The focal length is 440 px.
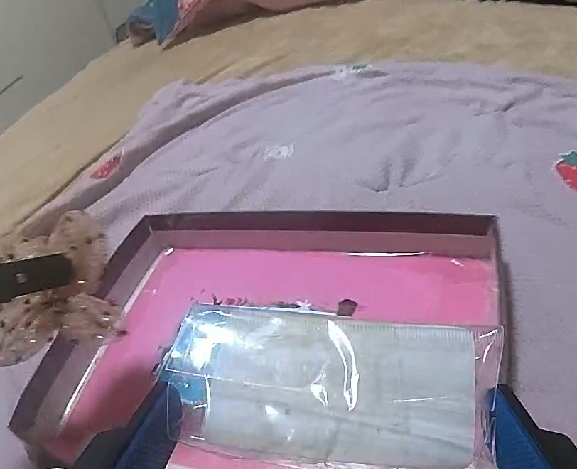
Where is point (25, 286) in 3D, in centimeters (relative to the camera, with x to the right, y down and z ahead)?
(-13.4, 2.3, 19.0)

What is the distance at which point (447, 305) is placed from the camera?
10.85 inches

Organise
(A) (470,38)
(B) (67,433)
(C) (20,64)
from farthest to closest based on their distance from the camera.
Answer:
(C) (20,64), (A) (470,38), (B) (67,433)

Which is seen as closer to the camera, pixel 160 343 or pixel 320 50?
pixel 160 343

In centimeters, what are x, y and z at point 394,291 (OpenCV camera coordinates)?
(7.4, 3.9, 29.5)

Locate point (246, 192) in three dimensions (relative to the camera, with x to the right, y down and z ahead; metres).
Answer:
(-0.041, -0.042, 0.432)

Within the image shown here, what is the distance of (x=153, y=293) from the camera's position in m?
0.364

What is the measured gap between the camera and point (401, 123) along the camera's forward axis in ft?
1.520

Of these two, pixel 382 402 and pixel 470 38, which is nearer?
pixel 382 402

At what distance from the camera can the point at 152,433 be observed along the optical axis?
85 millimetres

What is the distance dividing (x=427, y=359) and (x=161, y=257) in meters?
0.332

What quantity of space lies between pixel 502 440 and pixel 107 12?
313.8 cm

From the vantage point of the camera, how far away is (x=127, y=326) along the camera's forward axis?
0.341m

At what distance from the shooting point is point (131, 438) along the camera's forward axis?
7.7 cm

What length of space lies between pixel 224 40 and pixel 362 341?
3.721 ft

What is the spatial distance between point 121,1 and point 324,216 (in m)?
2.798

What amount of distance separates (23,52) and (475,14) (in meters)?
2.369

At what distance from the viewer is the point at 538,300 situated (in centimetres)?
25.3

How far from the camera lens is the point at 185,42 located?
4.101 feet

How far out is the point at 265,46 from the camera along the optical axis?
0.914 meters

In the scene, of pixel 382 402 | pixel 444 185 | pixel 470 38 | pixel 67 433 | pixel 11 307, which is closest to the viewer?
pixel 382 402

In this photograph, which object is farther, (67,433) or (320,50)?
(320,50)

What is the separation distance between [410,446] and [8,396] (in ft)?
1.197
